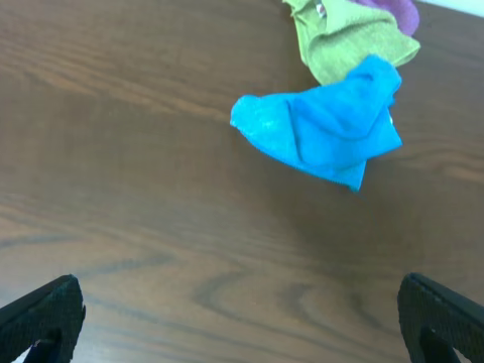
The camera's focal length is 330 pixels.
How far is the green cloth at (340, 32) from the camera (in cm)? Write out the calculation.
Physical size ≈ 13.2 cm
Edge pixels: (300, 43), (394, 19)
Size in pixels = √((394 - 300)² + (43 - 19)²) = 97 px
Distance from the camera = focal length × physical size / size in pixels = 330 × 13.2 / 97 = 44.9 cm
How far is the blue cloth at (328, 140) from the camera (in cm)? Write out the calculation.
Physical size ≈ 13.3 cm
Edge pixels: (312, 89), (342, 183)
Size in pixels = √((342 - 312)² + (183 - 89)²) = 99 px
Distance from the camera = focal length × physical size / size in pixels = 330 × 13.3 / 99 = 44.3 cm
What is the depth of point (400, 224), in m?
0.41
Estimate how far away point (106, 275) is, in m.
0.34
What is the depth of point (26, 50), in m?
0.43
